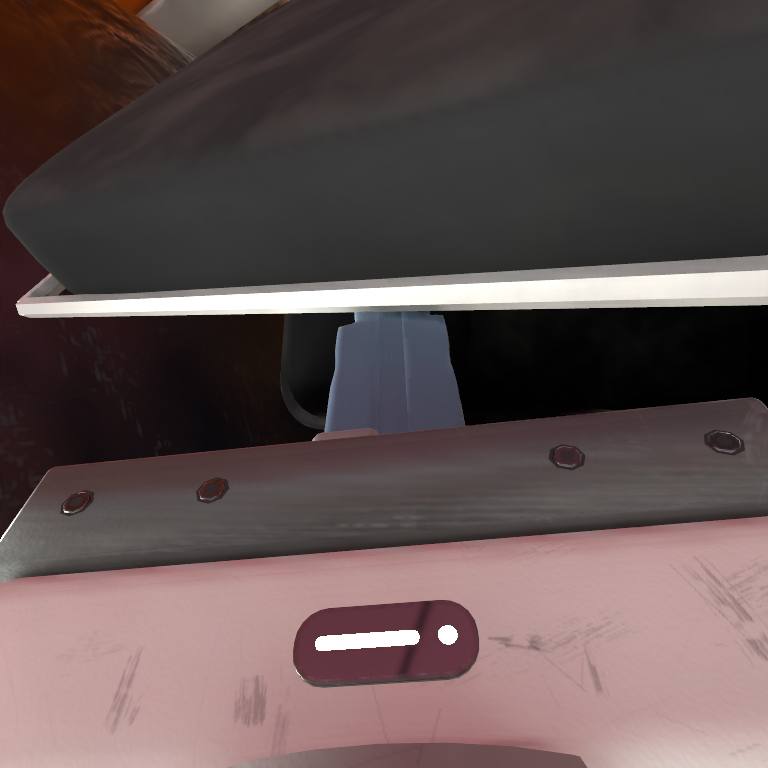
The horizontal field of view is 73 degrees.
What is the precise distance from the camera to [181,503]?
0.073m

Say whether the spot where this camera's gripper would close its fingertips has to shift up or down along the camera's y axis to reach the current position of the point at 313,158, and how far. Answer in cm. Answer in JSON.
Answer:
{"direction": "up", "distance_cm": 2.4}

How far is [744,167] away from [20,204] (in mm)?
218

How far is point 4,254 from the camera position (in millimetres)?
326

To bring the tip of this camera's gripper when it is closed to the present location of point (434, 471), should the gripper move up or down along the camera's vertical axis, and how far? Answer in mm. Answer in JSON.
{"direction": "down", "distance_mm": 39}

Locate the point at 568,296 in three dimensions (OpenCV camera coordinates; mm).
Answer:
(38, -18, 106)

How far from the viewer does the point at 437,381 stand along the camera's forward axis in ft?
0.355

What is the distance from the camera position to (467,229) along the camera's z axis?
110 millimetres

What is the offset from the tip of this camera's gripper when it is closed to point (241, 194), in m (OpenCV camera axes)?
(-0.039, -0.021, -0.033)

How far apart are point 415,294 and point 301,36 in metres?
0.132

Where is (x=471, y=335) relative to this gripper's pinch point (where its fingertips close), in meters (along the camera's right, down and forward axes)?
(0.105, -0.033, 0.471)

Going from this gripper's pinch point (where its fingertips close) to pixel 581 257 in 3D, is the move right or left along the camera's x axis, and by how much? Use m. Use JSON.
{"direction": "right", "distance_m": 0.037}

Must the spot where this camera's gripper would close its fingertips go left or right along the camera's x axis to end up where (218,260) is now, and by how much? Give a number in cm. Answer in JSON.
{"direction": "left", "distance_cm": 5.2}

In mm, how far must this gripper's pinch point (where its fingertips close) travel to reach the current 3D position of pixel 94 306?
119

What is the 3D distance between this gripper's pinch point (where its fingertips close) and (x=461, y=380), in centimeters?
47.7

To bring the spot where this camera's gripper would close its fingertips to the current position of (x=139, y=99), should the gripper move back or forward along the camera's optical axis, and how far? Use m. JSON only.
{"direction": "forward", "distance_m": 0.071}

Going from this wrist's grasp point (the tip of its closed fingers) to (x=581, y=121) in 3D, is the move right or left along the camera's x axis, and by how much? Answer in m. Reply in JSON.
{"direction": "right", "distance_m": 0.030}

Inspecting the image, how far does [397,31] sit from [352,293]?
0.220ft

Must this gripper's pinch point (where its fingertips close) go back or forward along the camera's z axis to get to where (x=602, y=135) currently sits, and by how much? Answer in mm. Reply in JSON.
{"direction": "back", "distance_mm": 76}

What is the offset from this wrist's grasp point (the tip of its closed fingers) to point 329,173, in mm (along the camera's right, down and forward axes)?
(-15, -20, -48)
